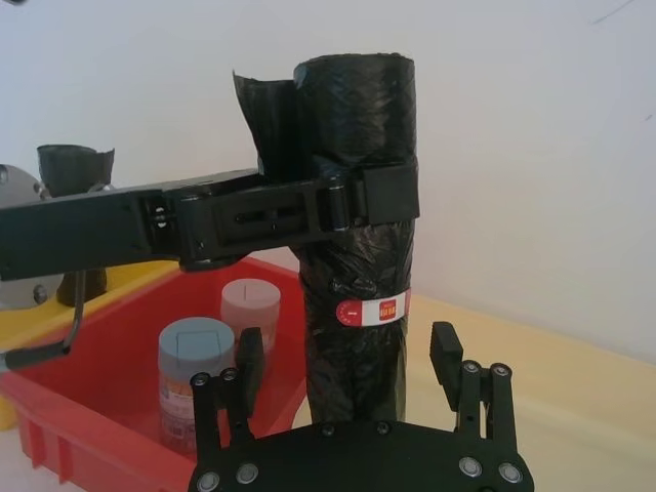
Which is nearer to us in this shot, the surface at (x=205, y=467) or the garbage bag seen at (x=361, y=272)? The surface at (x=205, y=467).
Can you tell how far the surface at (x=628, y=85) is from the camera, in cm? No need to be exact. 35 centimetres.
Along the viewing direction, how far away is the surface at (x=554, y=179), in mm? 386 millimetres.
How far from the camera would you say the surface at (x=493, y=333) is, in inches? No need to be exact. 15 inches.
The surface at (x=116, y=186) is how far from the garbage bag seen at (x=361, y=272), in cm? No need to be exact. 53 centimetres.
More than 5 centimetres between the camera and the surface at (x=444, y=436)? Yes.
